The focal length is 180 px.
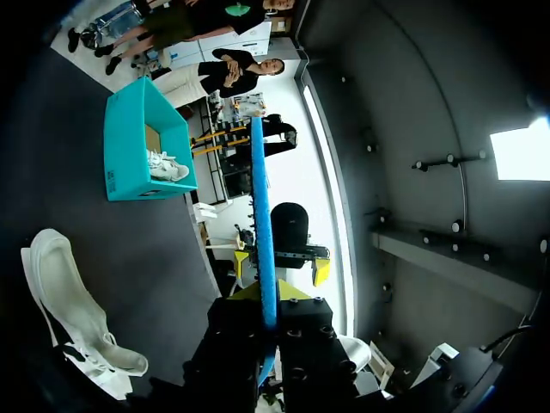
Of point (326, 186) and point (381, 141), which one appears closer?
point (381, 141)

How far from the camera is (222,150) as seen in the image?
2642mm

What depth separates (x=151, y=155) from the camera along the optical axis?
0.405 metres

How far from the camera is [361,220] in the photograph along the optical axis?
122.10 inches

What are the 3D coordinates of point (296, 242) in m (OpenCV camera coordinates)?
(0.039, 0.052, 0.297)

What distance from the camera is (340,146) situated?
299.3cm

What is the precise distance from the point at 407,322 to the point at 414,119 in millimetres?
3480

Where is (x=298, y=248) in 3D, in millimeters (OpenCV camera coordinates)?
(42, 62, 293)

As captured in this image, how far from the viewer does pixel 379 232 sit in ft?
9.234

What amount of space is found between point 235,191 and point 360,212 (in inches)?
88.14

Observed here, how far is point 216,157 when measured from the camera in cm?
258.2

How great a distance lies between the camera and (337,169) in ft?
9.646

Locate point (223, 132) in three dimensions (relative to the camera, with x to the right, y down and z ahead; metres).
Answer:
(-0.742, -1.168, 2.483)

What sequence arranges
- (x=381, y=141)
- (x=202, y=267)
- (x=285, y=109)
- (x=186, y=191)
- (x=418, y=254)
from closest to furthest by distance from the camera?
(x=186, y=191)
(x=202, y=267)
(x=418, y=254)
(x=381, y=141)
(x=285, y=109)

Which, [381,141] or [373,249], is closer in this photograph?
[381,141]

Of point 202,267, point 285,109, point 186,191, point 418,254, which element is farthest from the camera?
point 285,109

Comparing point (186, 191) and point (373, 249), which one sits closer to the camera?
point (186, 191)

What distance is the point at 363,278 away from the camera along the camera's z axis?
3.185m

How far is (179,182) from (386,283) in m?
3.967

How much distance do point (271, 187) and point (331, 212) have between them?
1.238 metres

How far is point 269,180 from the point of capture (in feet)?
10.360

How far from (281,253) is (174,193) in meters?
0.471

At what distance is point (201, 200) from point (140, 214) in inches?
106.96
